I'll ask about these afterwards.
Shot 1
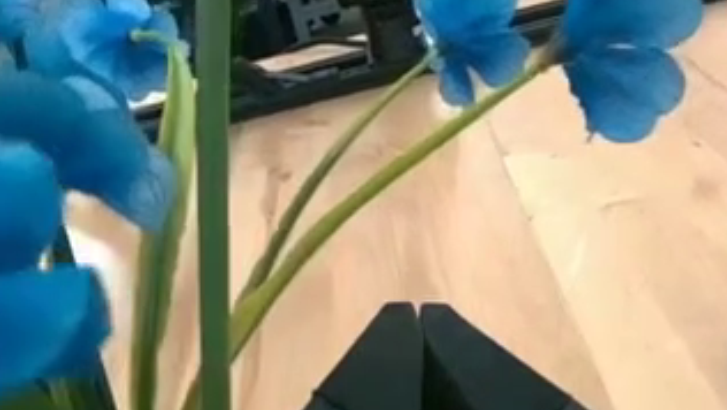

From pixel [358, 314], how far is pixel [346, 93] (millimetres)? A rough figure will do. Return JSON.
{"answer_mm": 369}
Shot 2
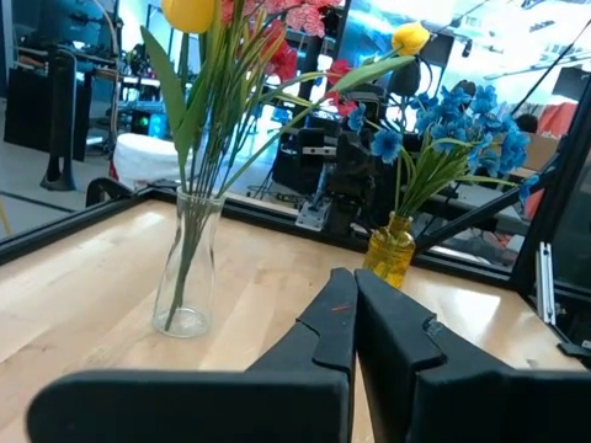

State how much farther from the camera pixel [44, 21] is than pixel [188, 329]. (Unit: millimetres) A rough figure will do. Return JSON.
{"answer_mm": 3548}
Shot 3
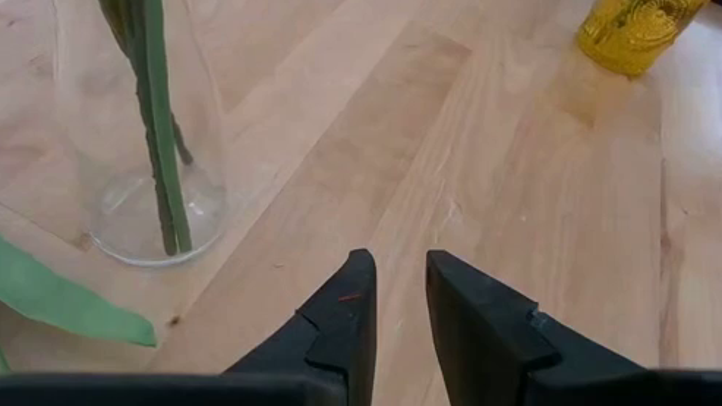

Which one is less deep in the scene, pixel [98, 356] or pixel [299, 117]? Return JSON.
{"answer": "pixel [98, 356]"}
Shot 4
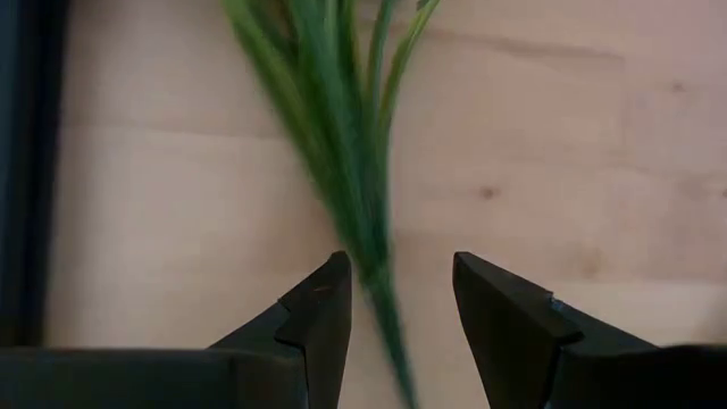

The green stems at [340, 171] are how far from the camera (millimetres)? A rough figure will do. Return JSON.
{"answer_mm": 128}
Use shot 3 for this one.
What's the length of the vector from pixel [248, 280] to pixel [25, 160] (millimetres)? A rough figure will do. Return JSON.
{"answer_mm": 109}
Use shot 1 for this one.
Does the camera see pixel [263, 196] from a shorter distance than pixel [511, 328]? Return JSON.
{"answer": false}
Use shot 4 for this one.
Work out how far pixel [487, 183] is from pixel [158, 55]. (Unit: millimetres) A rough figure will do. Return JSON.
{"answer_mm": 126}
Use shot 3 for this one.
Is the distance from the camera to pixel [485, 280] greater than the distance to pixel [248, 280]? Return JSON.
{"answer": false}
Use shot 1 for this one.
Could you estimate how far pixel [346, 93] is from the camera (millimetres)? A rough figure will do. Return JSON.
{"answer_mm": 781}
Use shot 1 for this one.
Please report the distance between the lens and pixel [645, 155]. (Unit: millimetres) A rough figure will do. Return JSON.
{"answer_mm": 537}
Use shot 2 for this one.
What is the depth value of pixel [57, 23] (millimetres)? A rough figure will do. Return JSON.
{"answer_mm": 3941}
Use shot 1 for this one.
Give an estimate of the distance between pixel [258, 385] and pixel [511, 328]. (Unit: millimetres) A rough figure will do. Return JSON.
{"answer_mm": 149}
